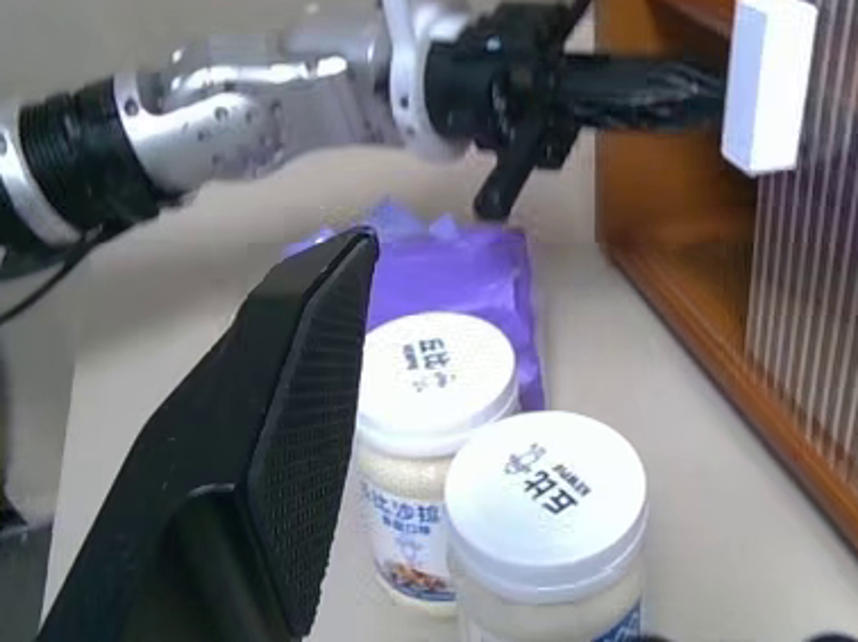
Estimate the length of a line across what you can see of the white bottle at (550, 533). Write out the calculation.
Real size ~ 4.8 cm
Endpoints: (450, 533), (643, 533)
Size in pixels = 643 - 450 = 193 px
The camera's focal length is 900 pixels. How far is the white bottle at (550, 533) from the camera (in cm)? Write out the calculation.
Depth = focal length * real size / size in pixels = 900 * 4.8 / 193 = 22.4 cm
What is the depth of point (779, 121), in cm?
30.1
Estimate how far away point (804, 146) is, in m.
0.306
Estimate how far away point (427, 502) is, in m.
0.271
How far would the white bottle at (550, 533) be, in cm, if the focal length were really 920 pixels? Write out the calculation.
Depth = focal length * real size / size in pixels = 920 * 4.8 / 193 = 22.9 cm
